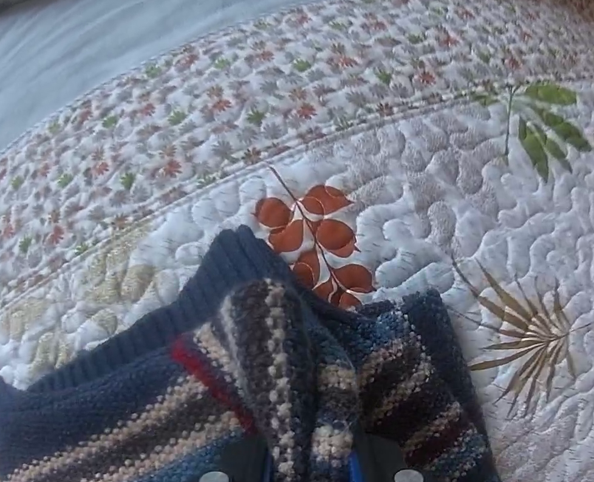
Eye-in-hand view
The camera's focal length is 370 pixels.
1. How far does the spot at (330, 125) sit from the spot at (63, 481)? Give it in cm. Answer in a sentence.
I'd say 26.6 cm.
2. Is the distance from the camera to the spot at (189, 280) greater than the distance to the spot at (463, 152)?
no
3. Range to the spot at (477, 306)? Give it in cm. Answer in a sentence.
Its depth is about 21.3 cm.
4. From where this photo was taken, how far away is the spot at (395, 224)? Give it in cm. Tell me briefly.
Roughly 23.2 cm from the viewpoint.
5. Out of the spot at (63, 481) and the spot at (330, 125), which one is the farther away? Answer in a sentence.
The more distant is the spot at (330, 125).
